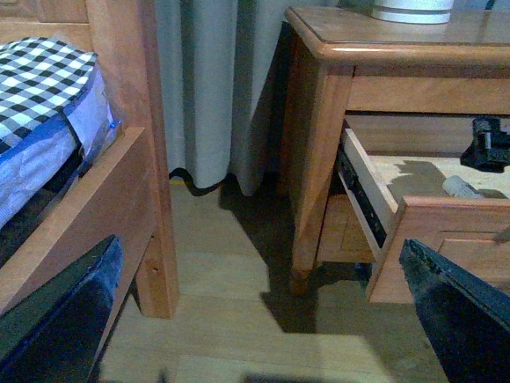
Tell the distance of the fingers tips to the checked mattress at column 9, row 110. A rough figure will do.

approx. 25 cm

